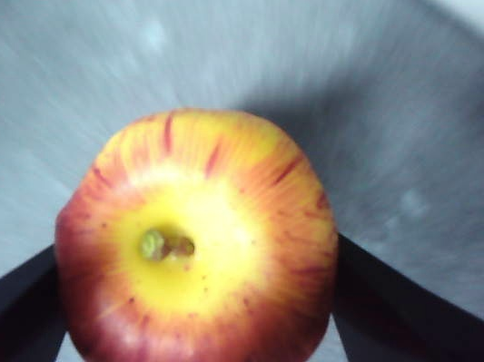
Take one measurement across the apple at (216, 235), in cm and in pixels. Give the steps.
Physical size ~ 6.1 cm
Endpoints: (55, 235), (336, 235)
Size in the image = 336 - 55 = 281 px
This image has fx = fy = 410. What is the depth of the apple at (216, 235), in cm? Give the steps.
Distance from the camera = focal length * physical size / size in the image = 410 * 6.1 / 281 = 8.9 cm
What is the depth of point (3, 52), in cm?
18.6
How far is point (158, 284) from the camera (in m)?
0.081
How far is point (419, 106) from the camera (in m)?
0.158
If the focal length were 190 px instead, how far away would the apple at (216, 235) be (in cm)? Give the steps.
Distance from the camera = focal length * physical size / size in the image = 190 * 6.1 / 281 = 4.1 cm
